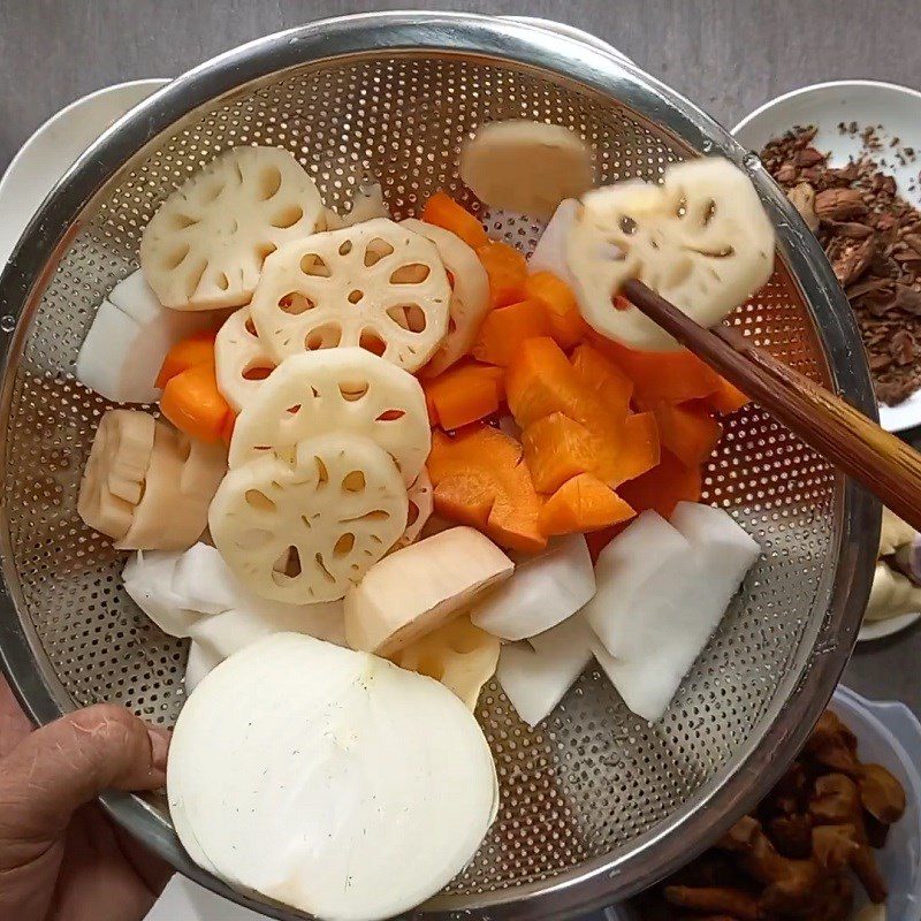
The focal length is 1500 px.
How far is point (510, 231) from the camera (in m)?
0.489
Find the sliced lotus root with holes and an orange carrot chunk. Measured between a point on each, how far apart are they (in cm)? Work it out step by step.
Sliced lotus root with holes: pixel (670, 248), depth ≈ 40.6 cm
Orange carrot chunk: pixel (486, 486), depth ≈ 45.3 cm
Gap across the image ≈ 8.2 cm
Depth gap = 45.3 − 40.6 = 4.7 cm
Total distance = √(gap across the image² + depth gap²) = √(8.2² + 4.7²) = 9.5 cm
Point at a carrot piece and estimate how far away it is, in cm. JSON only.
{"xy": [660, 373], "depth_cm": 44.6}
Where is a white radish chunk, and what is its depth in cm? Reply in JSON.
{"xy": [672, 608], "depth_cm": 45.2}
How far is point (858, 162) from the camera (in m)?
0.548
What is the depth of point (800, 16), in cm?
56.1
